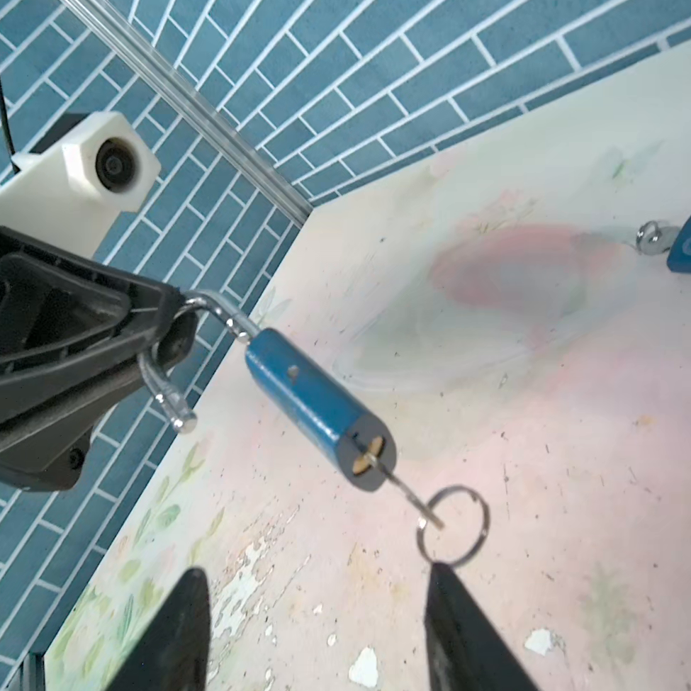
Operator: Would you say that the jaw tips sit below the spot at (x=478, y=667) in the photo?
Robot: No.
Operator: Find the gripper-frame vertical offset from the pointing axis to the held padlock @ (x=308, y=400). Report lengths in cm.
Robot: Shift 2.2 centimeters up to line up.
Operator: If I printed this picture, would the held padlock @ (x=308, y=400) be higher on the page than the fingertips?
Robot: Yes.
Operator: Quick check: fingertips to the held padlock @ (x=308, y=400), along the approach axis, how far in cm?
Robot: It's 2.8 centimeters.
